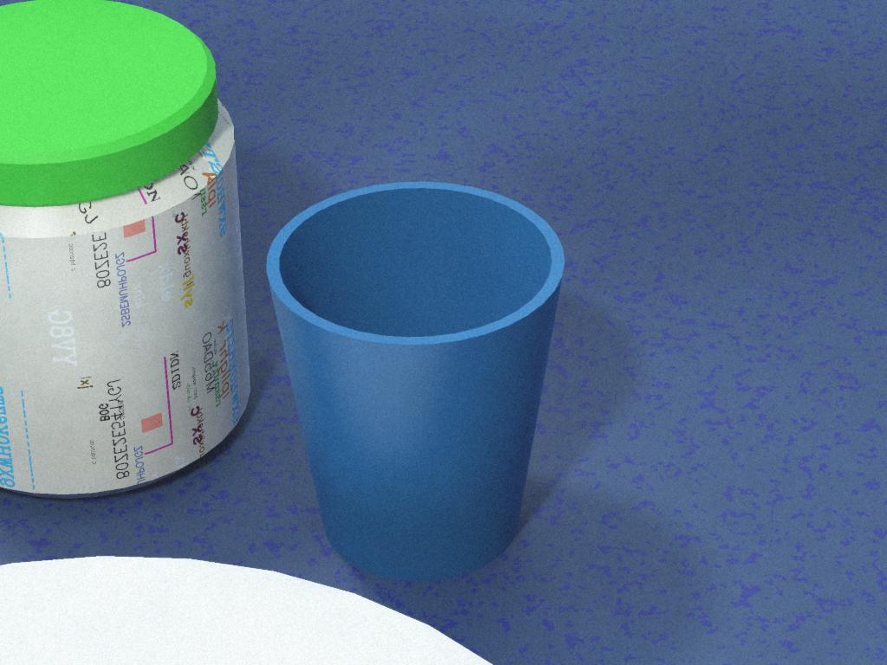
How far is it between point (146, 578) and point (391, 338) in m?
0.084

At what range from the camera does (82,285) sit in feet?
2.116

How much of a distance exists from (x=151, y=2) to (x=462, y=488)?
32.2 centimetres

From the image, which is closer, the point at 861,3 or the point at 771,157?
the point at 771,157

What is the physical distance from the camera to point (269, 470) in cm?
69.6

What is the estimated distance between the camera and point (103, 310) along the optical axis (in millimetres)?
650

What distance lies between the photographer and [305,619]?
24.52 inches

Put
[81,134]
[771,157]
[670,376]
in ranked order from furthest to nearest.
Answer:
[771,157]
[670,376]
[81,134]

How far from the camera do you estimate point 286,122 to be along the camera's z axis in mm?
842

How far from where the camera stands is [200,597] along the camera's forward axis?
2.066ft

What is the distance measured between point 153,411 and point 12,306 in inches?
1.86

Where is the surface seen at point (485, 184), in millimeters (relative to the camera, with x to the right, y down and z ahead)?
(13, -44, 810)

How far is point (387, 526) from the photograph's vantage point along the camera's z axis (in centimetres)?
64.8

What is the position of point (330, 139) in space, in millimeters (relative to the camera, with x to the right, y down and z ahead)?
(-35, -59, 833)

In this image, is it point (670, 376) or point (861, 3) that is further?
point (861, 3)

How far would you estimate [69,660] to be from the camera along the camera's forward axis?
62.0cm

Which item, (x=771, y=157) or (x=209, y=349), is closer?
(x=209, y=349)

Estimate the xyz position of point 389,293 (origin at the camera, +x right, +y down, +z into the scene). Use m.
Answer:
(-0.013, -0.010, 0.673)

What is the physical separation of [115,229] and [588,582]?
14.2 centimetres

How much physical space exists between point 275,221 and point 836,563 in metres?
0.215

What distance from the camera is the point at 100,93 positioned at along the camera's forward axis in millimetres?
651

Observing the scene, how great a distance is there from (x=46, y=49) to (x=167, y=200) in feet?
0.181

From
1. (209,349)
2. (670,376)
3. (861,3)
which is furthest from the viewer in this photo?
(861,3)
